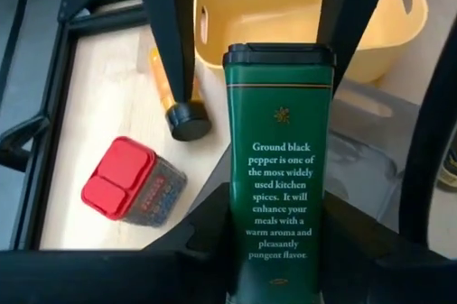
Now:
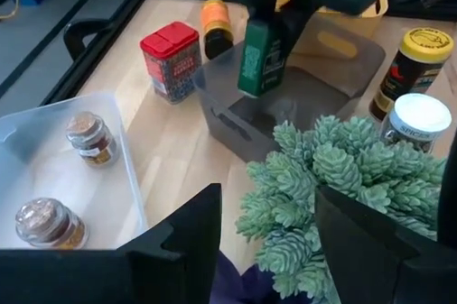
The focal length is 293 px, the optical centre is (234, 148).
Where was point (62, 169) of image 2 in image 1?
out of view
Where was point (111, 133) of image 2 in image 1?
out of view
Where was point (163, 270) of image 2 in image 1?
on the gripper
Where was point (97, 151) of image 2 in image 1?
out of view
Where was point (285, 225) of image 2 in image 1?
out of view
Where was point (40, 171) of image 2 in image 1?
out of view
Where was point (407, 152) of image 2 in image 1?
out of view
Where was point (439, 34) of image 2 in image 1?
out of view
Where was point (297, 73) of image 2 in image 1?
hidden
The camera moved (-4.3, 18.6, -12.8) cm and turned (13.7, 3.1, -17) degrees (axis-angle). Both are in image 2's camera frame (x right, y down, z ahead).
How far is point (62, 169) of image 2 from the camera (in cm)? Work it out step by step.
Match in image 1: out of view, so can't triangulate
Estimated depth ~ 34.4 cm
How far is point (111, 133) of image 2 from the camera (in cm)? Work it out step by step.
Match in image 1: out of view, so can't triangulate
Estimated depth ~ 34.4 cm
